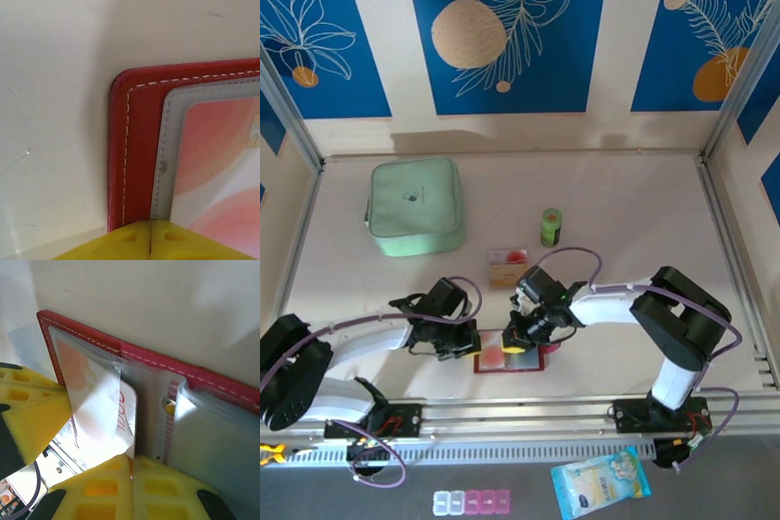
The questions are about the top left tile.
1. How far off is the credit card at pixel (241,160) from the hand's fingertips?
A. 24 mm
B. 35 mm
B
2. sideways + vertical offset from gripper axis to the card holder at pixel (130,153)
A. left 5 mm / up 32 mm
B. left 5 mm / down 32 mm
A
3. Find the distance between the card holder at pixel (130,153) and the camera.
A. 39 mm
B. 75 mm
B
